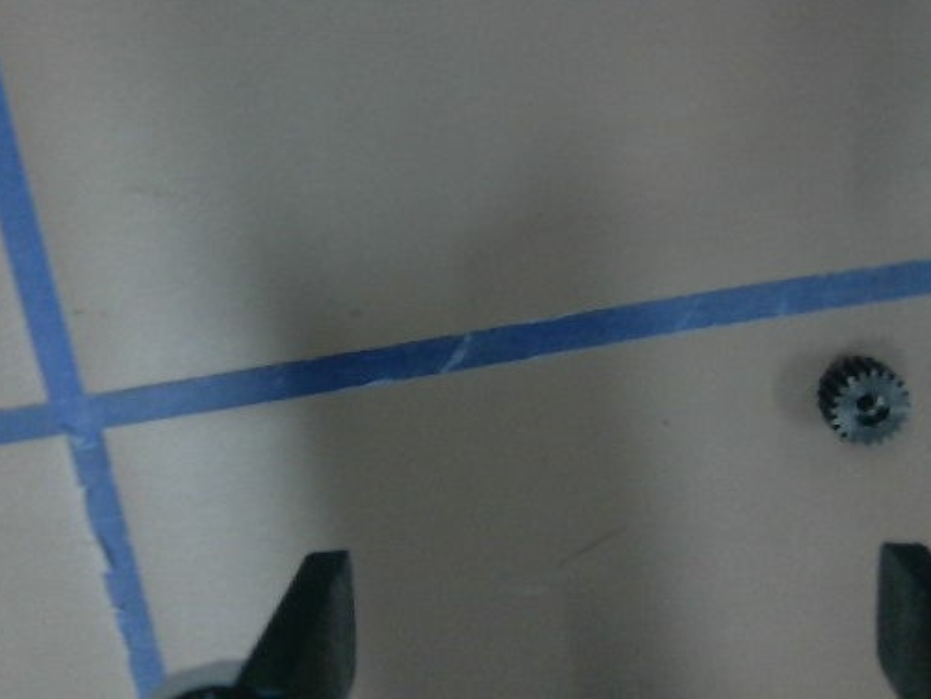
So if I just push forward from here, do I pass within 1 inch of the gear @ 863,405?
No

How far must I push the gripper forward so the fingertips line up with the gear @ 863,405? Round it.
About 7 centimetres

